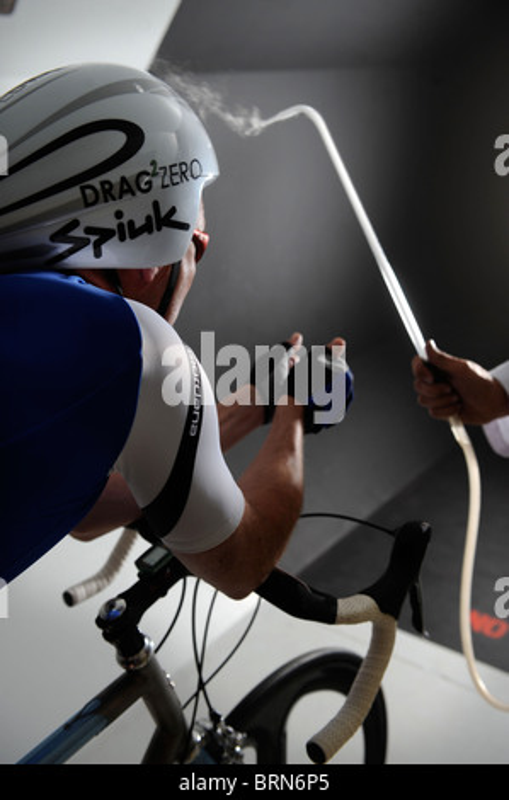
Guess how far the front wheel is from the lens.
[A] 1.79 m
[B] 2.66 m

A

